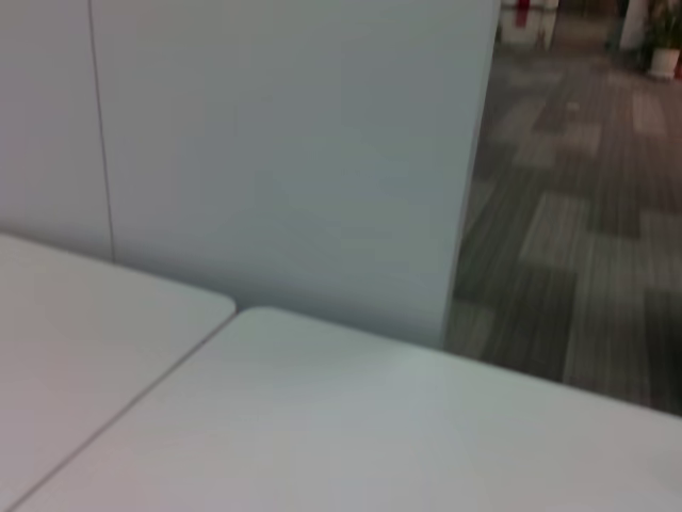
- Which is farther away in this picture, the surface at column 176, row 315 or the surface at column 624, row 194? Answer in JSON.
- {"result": "surface at column 624, row 194"}
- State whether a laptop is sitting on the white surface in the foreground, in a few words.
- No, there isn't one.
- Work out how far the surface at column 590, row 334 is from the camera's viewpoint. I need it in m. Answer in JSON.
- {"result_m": 2.007}
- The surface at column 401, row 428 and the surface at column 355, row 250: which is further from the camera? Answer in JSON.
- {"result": "surface at column 355, row 250"}
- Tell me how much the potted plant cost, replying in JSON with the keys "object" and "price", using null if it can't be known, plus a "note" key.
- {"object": "potted plant", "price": null, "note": "The price can't be told from the photo."}
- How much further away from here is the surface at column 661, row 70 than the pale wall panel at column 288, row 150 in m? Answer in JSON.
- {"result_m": 5.341}
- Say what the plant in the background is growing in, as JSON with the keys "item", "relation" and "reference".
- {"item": "plant", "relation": "in", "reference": "white pot"}
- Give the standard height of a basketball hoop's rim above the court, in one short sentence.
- A standard basketball rim is 10 feet (about 3.05 metres) above the court.
